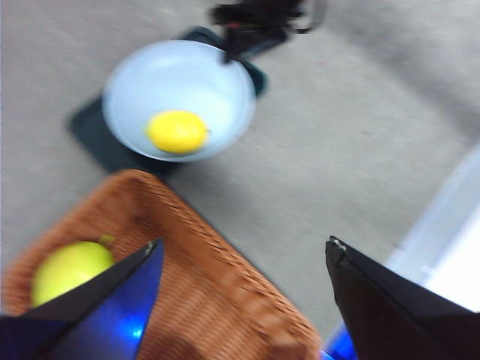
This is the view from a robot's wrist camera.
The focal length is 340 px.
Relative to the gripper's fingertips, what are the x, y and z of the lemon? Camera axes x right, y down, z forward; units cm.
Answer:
[-8.6, -9.2, 30.7]
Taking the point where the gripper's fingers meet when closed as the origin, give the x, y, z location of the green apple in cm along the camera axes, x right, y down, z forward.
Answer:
[-17.6, 5.8, 21.6]
